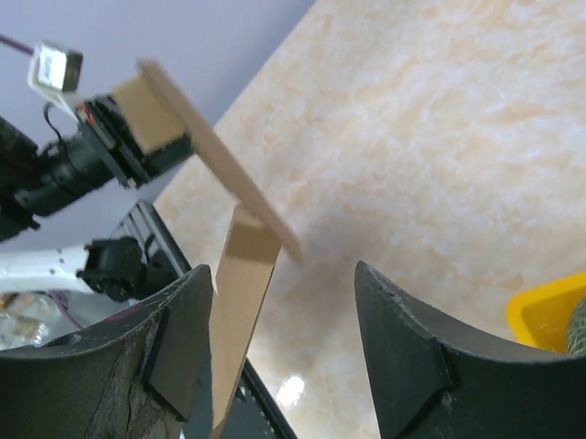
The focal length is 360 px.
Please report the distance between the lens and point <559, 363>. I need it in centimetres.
The depth is 4.2cm.
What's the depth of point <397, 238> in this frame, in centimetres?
Close to 43.6cm.
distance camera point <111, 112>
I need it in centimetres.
Around 36.0cm.
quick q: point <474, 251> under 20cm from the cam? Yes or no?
no
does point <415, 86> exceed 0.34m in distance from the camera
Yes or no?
yes
